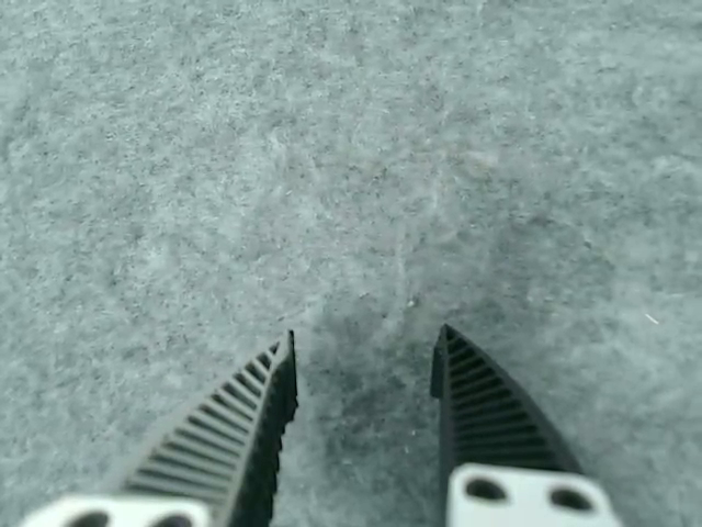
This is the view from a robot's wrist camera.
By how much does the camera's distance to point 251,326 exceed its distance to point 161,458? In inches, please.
About 2.9 inches
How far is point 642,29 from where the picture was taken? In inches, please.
About 7.4 inches
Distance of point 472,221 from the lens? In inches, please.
About 6.5 inches
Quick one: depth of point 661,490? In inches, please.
About 5.2 inches
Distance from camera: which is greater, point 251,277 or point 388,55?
Point 388,55
